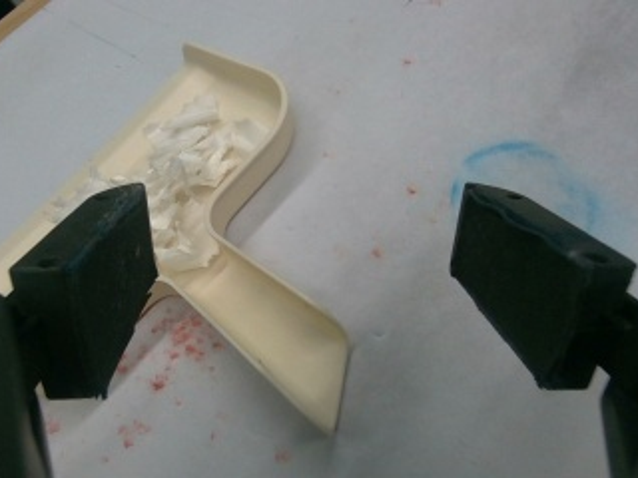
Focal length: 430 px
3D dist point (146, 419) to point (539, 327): 13.0 cm
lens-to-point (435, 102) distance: 18.9 cm
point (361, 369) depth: 14.2 cm
